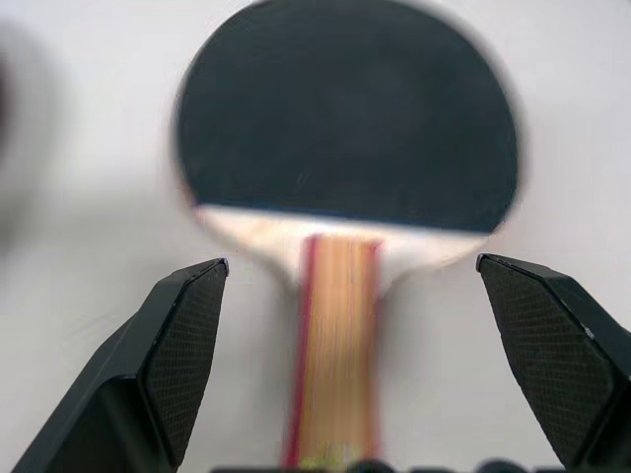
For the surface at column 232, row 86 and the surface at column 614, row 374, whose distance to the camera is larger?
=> the surface at column 232, row 86
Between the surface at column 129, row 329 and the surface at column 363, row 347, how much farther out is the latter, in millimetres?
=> about 62 millimetres
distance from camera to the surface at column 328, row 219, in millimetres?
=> about 158 millimetres
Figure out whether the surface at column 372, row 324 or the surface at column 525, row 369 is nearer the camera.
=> the surface at column 525, row 369
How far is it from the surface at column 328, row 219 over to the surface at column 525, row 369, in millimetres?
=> about 92 millimetres
